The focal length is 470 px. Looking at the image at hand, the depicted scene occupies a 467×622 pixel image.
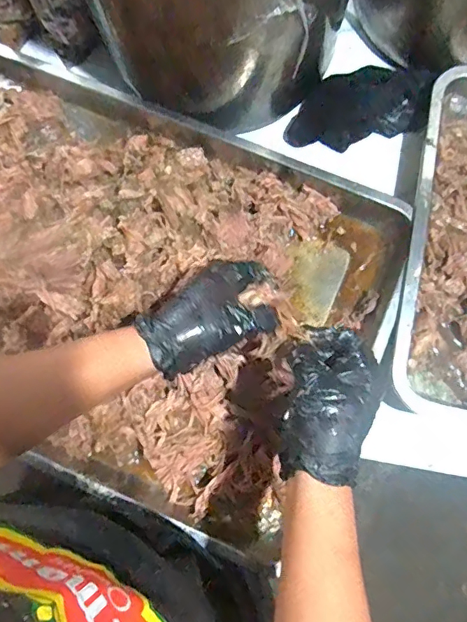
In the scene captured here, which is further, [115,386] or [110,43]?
[110,43]

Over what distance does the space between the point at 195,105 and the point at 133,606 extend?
1.434ft

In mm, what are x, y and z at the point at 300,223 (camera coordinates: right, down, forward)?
(73, -96, 520)

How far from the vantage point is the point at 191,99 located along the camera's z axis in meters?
0.478

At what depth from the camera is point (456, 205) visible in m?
0.521

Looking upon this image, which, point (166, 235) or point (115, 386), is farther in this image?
point (166, 235)

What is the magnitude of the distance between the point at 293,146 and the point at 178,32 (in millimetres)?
201

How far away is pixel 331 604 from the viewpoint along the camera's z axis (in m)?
0.275

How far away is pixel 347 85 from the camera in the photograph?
0.549 m

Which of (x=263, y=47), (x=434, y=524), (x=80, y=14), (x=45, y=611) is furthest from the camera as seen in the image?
(x=434, y=524)

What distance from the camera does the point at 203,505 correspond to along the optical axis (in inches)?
17.62

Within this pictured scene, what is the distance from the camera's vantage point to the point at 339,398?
0.325m

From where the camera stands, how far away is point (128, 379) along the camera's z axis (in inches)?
13.05

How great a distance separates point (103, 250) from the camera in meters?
0.462

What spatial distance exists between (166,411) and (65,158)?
0.295 metres

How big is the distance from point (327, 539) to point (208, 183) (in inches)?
14.46

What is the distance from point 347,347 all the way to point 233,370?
0.128 meters

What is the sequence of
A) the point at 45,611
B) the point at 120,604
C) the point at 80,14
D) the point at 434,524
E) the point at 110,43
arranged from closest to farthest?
the point at 45,611 < the point at 120,604 < the point at 110,43 < the point at 80,14 < the point at 434,524

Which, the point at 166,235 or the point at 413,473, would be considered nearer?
the point at 166,235

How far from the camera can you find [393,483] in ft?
3.634

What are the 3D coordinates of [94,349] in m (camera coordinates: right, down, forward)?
(-0.095, 0.026, 0.323)

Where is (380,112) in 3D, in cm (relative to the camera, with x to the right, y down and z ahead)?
(17.3, -23.3, 55.9)

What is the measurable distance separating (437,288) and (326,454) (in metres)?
0.278
